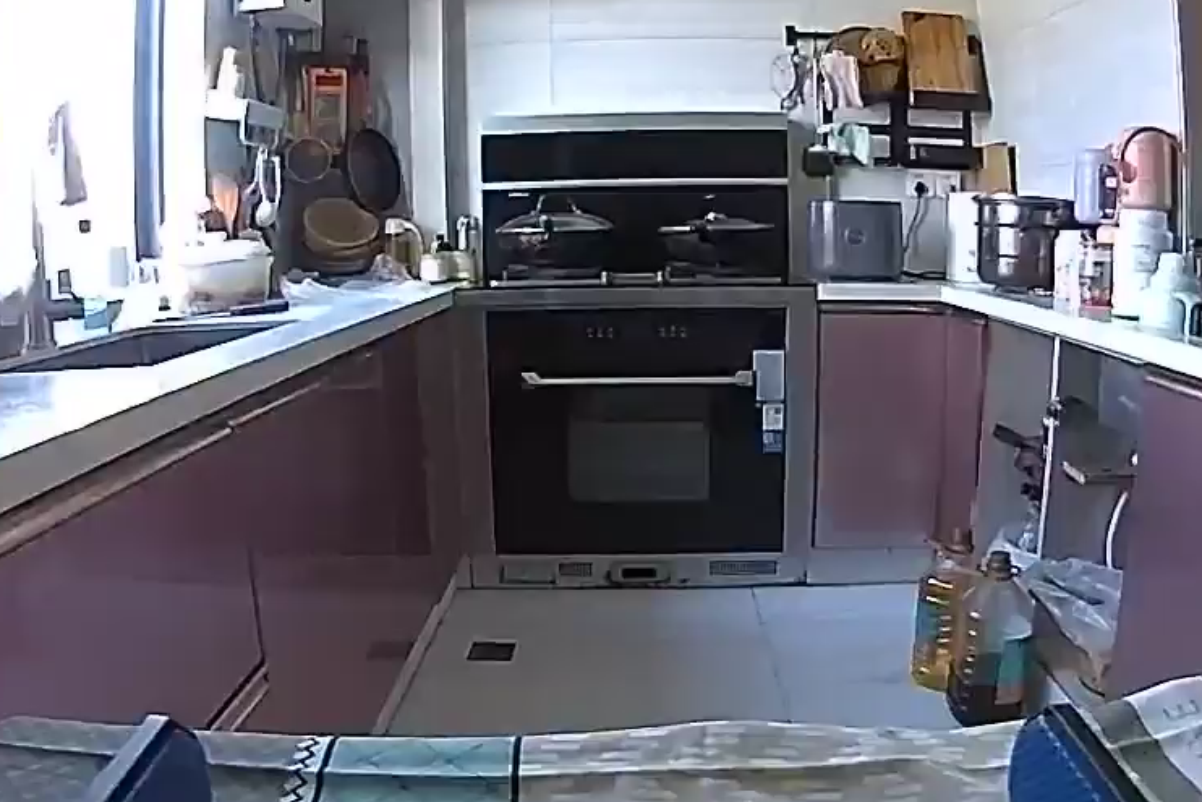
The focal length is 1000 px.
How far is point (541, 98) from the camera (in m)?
2.909
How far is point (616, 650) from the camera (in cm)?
227.5
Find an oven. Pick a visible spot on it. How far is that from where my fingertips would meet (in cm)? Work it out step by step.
Where the fingertips would meet: pixel (606, 698), depth ~ 13.1 cm
Oven: pixel (648, 439), depth ~ 256.0 cm
Forward = object depth - fingertip depth = 256.0 - 13.1 = 242.9 cm
Right of the fingertips ~ 10.3 cm
Down from the fingertips ~ -3.0 cm
Total distance = sqrt(forward**2 + right**2 + down**2) = sqrt(242.9**2 + 10.3**2 + (-3.0)**2) = 243.1 cm
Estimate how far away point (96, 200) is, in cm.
203.3
